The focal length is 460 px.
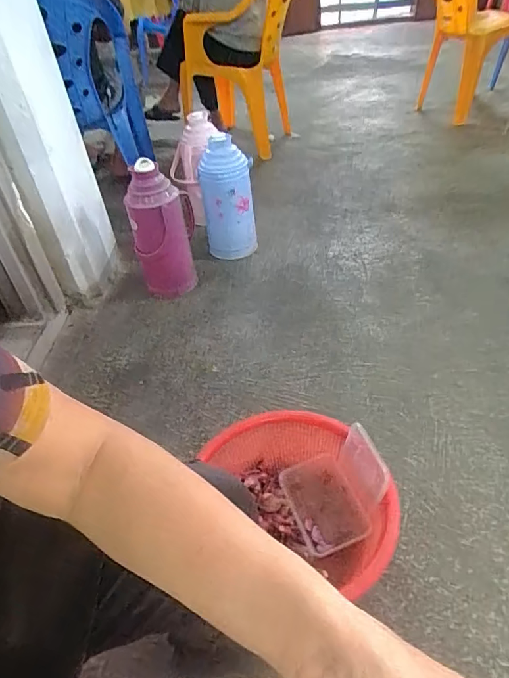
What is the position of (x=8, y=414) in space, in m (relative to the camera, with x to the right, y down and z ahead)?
(-0.151, 0.047, 0.280)

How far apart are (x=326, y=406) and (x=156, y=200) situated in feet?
2.319

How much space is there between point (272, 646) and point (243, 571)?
42mm

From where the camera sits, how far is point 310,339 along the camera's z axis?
118.5 cm

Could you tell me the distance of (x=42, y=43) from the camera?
116.6cm

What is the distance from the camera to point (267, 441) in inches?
34.48

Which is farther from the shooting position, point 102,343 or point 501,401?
point 102,343

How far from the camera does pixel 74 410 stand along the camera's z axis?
335 mm

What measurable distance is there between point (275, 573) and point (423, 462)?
2.308 feet

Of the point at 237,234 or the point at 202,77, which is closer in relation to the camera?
the point at 237,234

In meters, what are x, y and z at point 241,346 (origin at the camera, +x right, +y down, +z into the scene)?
(-0.035, 0.020, 1.188)

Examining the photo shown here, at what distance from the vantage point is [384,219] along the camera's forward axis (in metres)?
1.661

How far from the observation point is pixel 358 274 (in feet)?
4.617

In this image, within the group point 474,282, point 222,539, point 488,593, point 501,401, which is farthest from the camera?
point 474,282

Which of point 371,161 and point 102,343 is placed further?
point 371,161

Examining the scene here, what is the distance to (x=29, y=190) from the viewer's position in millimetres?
1149

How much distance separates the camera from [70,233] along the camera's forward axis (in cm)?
128.5

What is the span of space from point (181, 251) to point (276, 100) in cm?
153.9

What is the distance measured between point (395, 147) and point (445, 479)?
177.0cm

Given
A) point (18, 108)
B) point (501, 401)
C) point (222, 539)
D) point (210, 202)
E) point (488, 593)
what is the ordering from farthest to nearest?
point (210, 202) > point (18, 108) > point (501, 401) > point (488, 593) > point (222, 539)

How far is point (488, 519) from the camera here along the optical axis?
796 millimetres

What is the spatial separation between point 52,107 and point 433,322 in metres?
1.130

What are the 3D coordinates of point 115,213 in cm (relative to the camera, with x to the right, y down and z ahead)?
(-55.6, -50.1, 182.8)
